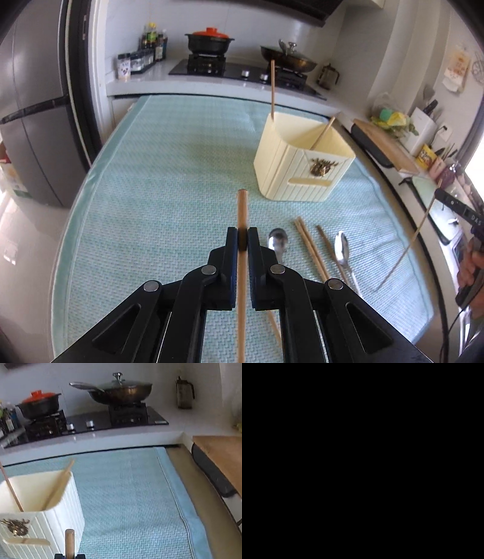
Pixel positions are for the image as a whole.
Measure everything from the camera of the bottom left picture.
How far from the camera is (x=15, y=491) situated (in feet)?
1.21

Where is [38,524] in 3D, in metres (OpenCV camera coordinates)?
(-0.124, 0.095, 0.266)

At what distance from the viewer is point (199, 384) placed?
0.95m

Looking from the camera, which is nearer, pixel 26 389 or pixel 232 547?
pixel 232 547

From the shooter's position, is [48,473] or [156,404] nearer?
[48,473]

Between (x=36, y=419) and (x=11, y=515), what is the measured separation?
0.80 m

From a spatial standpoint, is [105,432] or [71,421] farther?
[71,421]

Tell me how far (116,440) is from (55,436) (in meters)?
0.28

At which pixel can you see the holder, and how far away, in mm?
[53,523], 267 mm

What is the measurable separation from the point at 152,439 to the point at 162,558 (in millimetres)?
486

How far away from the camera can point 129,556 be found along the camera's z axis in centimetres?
32.0

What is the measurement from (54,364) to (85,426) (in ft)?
1.84

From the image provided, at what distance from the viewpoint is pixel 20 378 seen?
1.11 meters

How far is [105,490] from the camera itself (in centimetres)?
51.4

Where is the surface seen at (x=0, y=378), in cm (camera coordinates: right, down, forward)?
(-75.8, -62.4, 108.9)

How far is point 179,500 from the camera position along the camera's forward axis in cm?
45.4

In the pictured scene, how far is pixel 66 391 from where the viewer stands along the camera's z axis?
1185 mm

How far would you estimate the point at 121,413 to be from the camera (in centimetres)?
91.7
